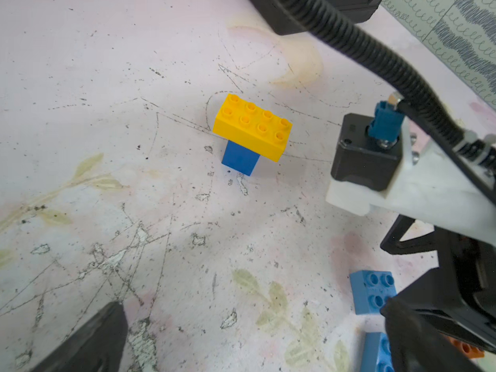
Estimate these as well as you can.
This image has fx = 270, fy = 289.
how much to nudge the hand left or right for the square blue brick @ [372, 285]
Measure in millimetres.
99 millimetres right
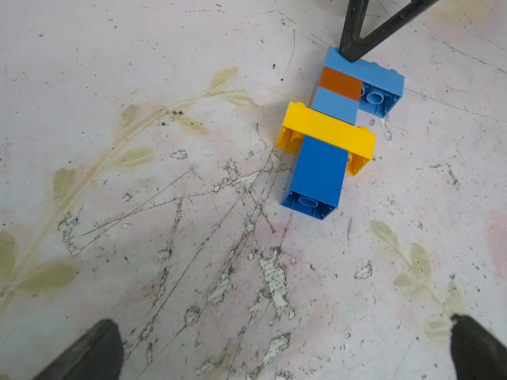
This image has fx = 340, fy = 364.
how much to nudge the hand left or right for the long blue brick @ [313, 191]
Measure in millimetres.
17 millimetres right
